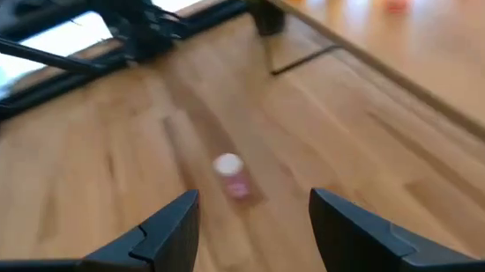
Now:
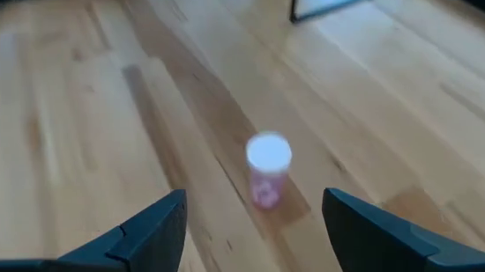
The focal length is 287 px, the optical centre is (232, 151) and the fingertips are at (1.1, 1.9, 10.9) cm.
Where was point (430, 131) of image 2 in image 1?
[353, 144]
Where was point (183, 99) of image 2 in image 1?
[197, 135]
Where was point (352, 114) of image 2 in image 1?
[301, 137]
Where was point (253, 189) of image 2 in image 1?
[230, 187]
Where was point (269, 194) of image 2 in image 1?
[241, 189]
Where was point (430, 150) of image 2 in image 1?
[350, 157]
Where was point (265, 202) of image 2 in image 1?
[238, 194]
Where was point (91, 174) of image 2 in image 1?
[142, 187]
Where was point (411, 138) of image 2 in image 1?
[338, 150]
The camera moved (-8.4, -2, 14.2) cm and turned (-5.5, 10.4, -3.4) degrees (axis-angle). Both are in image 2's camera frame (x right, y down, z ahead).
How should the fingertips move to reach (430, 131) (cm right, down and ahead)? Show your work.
Match in image 1: (353, 144)
Lens distortion: small
Without the rotation = (353, 144) rotated by (5.5, -10.4, 3.4) degrees = (297, 123)
Parallax in x = 297 - 430 = -133 px
Pixels from centre = 297 - 232 = 65 px
Depth = (focal length × move right - pixels from centre × move ahead) / parallax = (287 × (-8.4) - 65 × 14.2) / (-133) = (-2410.8 - 923) / (-133) = -3333.8 / (-133) = 25.1 cm
Right of the camera ≈ 17.6 cm
Down from the camera ≈ -1.7 cm
Offset = (right, down, depth) - fingertips = (17.6, -1.7, 25.1) - (1.1, 1.9, 10.9) = (16.5, -3.6, 14.2) cm
Between the fingers? no
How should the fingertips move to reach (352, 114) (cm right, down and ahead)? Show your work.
Match in image 1: (301, 137)
Lens distortion: small
Without the rotation = (301, 137) rotated by (5.5, -10.4, 3.4) degrees = (249, 112)
Parallax in x = 249 - 352 = -103 px
Pixels from centre = 249 - 232 = 17 px
Depth = (focal length × move right - pixels from centre × move ahead) / parallax = (287 × (-8.4) - 17 × 14.2) / (-103) = (-2410.8 - 241.4) / (-103) = -2652.2 / (-103) = 25.7 cm
Right of the camera = (x - centre x) × depth / focal length = (352 - 232) × 25.7 / 287 = 10.7 cm
Down from the camera = (y - centre y) × depth / focal length = (114 - 151) × 25.7 / 287 = -3.3 cm
Offset = (right, down, depth) - fingertips = (10.7, -3.3, 25.7) - (1.1, 1.9, 10.9) = (9.6, -5.2, 14.8) cm
Between the fingers? no
